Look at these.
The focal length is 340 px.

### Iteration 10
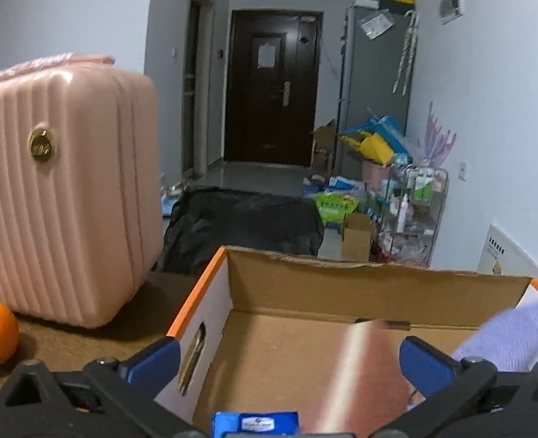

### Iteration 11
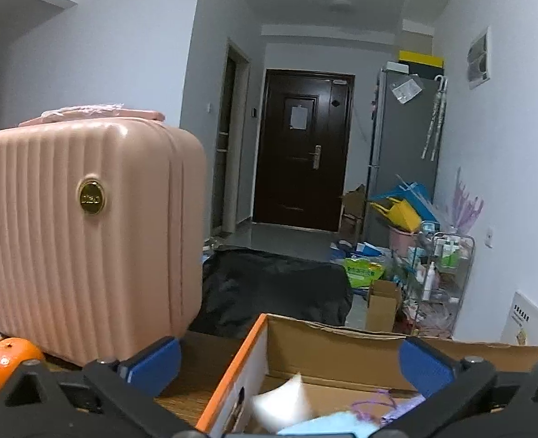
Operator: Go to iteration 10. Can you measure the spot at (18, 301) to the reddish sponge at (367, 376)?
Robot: 1.1 feet

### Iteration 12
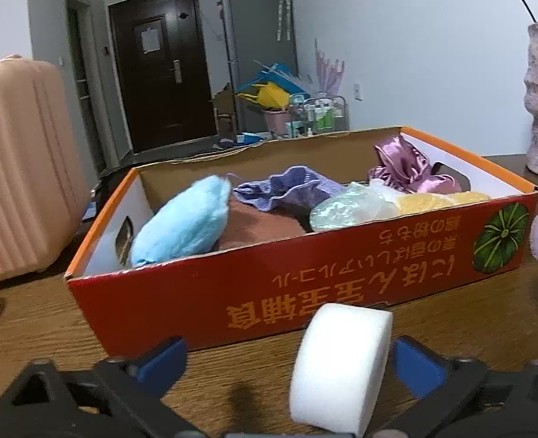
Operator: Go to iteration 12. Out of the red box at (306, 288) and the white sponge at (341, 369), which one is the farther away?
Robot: The red box
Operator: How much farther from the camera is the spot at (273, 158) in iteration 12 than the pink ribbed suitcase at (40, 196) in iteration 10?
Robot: 0.5 feet
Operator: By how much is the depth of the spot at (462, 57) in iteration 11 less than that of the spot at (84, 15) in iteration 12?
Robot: 3.2 feet
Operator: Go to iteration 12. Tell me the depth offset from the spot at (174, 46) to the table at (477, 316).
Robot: -12.6 feet
